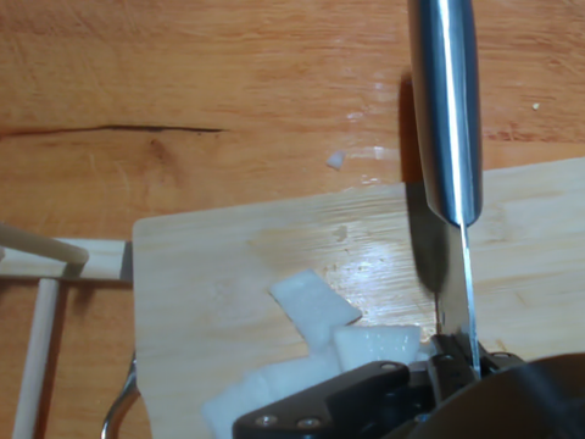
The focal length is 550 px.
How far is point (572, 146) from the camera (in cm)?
28.8
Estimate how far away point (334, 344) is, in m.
0.24
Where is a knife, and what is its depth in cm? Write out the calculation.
Position in the image: (443, 35)
Endpoints: (426, 188), (481, 185)
Size in the image = sqrt((481 - 426)^2 + (188 - 185)^2) = 55 px
True size: about 1.8 cm
Depth = focal length * true size / size in the image = 550 * 1.8 / 55 = 18.0 cm
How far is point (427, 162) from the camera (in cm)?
18.2
